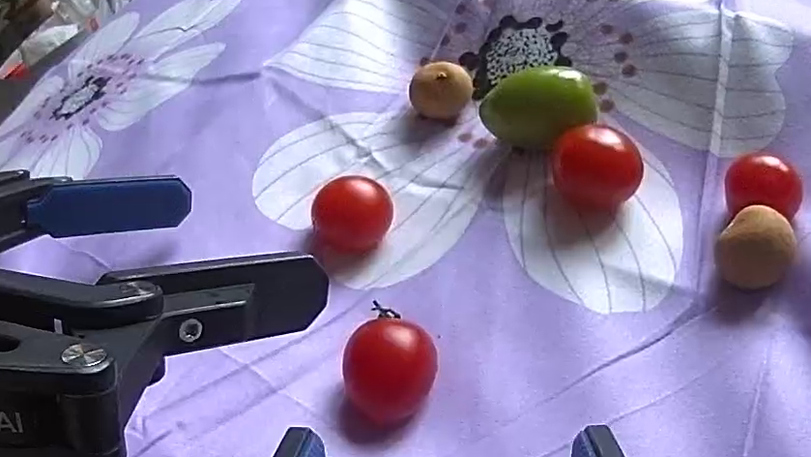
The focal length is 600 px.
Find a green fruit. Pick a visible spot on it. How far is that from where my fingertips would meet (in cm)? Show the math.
Where the fingertips would meet: pixel (457, 451), depth: about 12.9 cm
Green fruit: pixel (539, 105), depth: about 21.4 cm
Forward = object depth - fingertip depth = 21.4 - 12.9 = 8.5 cm
Right of the fingertips: about 3.1 cm
Down from the fingertips: about -10.4 cm
Total distance = sqrt(forward^2 + right^2 + down^2) = sqrt(8.5^2 + 3.1^2 + (-10.4)^2) = 13.8 cm
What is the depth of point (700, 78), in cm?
21.6
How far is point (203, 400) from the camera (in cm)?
16.5
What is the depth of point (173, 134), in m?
0.25
